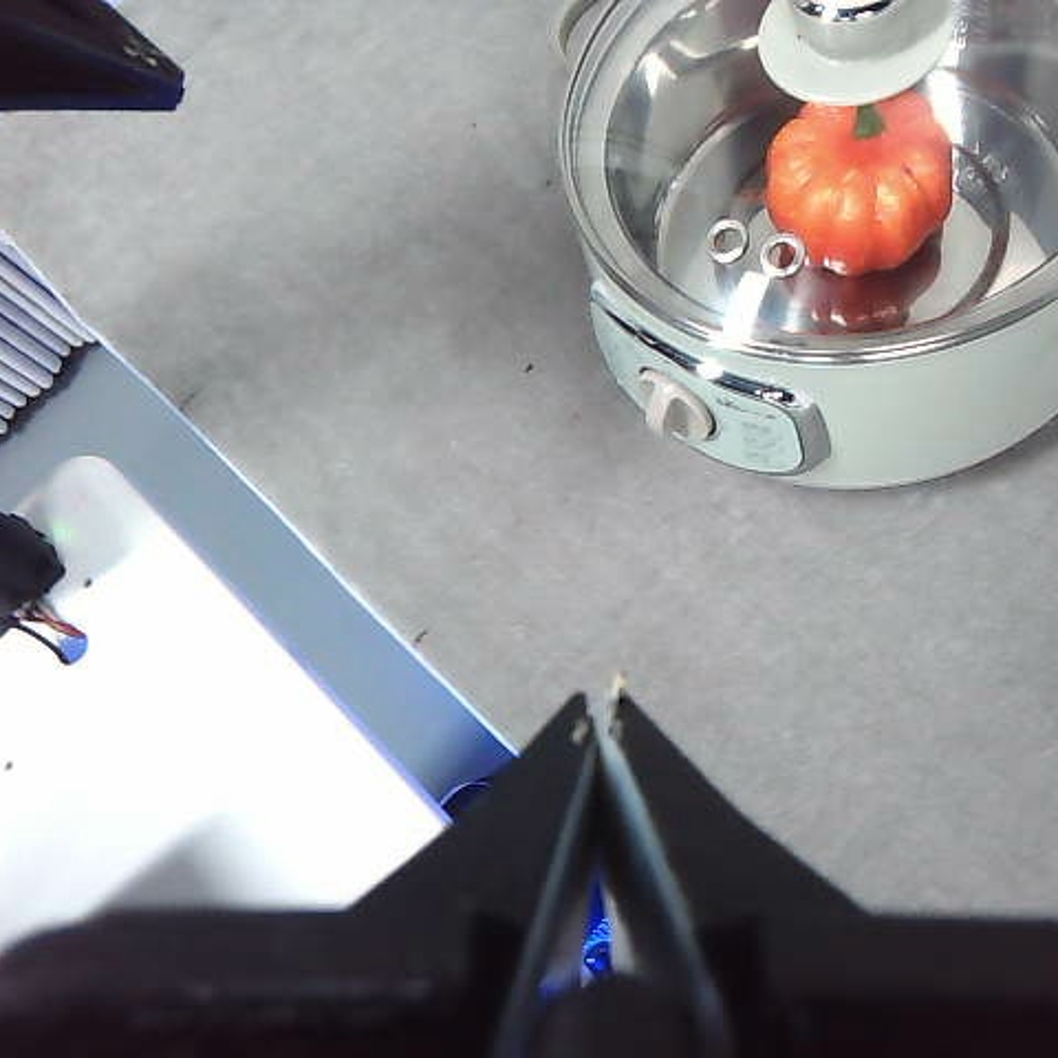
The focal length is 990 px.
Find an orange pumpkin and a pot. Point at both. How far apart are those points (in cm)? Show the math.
Orange pumpkin: at (858, 175), depth ≈ 40.8 cm
Pot: at (805, 375), depth ≈ 36.7 cm
Difference across the image ≈ 9.3 cm
Depth difference = 40.8 − 36.7 = 4.1 cm
Straight-line distance = √(difference across the image² + depth difference²) = √(9.3² + 4.1²) = 10.2 cm
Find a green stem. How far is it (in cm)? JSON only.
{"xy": [873, 126], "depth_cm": 41.0}
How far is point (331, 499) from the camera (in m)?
0.545
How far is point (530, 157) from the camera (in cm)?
60.0
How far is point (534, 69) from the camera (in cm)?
62.5
